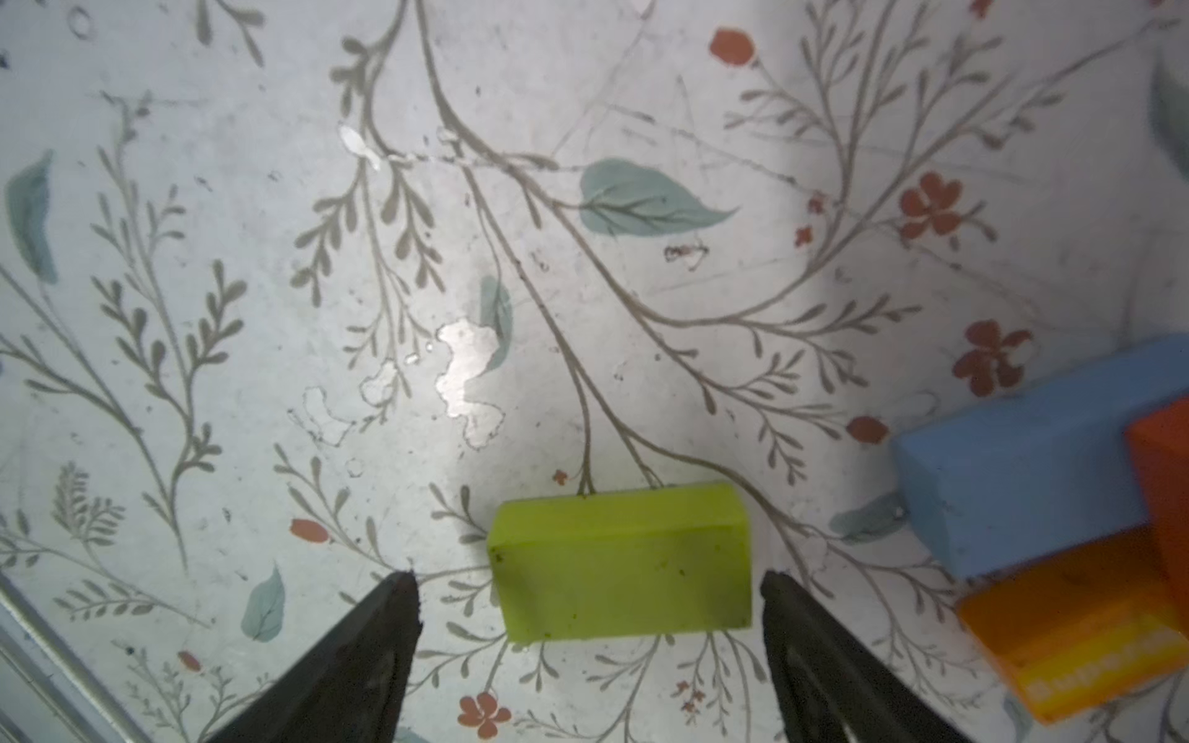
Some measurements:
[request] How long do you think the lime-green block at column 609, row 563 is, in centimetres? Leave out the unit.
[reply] 5.9
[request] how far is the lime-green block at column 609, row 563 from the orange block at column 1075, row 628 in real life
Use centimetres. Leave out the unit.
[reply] 10.8
